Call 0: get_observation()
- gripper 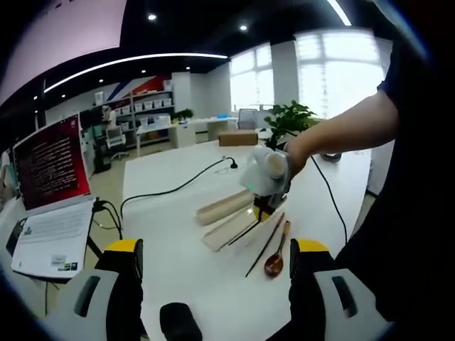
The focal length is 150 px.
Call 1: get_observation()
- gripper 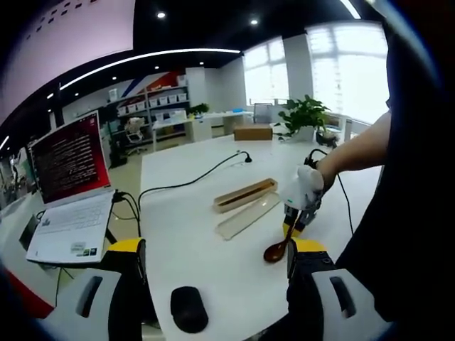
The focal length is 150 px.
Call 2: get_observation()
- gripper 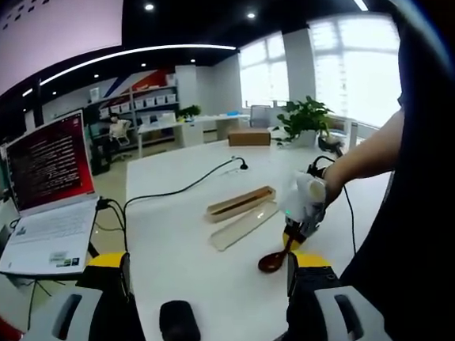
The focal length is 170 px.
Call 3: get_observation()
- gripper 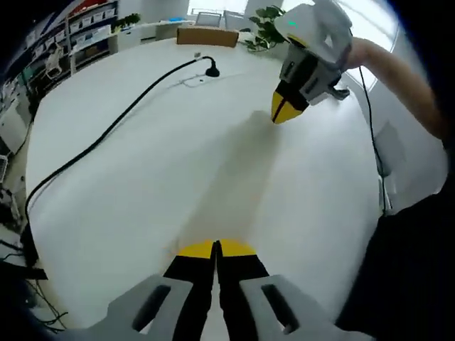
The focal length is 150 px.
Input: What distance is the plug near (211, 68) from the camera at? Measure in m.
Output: The camera is separated from the plug near (211, 68) by 0.32 m.
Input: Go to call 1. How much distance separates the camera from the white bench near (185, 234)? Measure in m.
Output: In camera coordinates, the white bench near (185, 234) has a depth of 0.37 m.
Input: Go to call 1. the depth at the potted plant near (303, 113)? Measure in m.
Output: From where the picture was taken, the potted plant near (303, 113) is about 0.96 m away.
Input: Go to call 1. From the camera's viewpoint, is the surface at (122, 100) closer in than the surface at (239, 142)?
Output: no
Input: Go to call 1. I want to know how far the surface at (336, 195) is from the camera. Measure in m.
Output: The surface at (336, 195) has a depth from the camera of 0.44 m.
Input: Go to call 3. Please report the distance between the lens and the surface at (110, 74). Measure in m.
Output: The surface at (110, 74) is at a depth of 0.30 m.
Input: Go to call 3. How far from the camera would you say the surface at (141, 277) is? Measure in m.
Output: The scene depth at the surface at (141, 277) is 0.12 m.
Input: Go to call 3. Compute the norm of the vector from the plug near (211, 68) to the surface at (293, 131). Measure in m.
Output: As the crow flies, the plug near (211, 68) to the surface at (293, 131) is 0.25 m.
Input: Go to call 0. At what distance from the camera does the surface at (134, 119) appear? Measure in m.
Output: Measured from the camera, the surface at (134, 119) is 4.39 m away.
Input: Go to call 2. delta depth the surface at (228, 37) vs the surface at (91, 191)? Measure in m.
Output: Compared with the surface at (91, 191), the surface at (228, 37) is farther from the lens by 3.05 m.
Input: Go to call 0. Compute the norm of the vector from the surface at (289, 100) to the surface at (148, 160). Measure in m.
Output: The distance of the surface at (289, 100) from the surface at (148, 160) is about 2.89 m.
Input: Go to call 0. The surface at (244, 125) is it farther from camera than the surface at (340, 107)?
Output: yes
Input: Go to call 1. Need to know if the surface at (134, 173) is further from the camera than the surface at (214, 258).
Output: yes
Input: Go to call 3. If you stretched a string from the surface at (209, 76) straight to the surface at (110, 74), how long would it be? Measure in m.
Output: The surface at (209, 76) and the surface at (110, 74) sit about 0.33 m from each other.
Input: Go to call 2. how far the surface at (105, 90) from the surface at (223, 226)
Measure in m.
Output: The surface at (105, 90) and the surface at (223, 226) are 6.06 m apart.
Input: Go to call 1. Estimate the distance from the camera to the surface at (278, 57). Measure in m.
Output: The surface at (278, 57) appears at a camera distance of 2.61 m.
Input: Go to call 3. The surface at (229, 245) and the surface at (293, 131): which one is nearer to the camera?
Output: Of the surface at (229, 245) and the surface at (293, 131), the camera is closer to the surface at (229, 245).
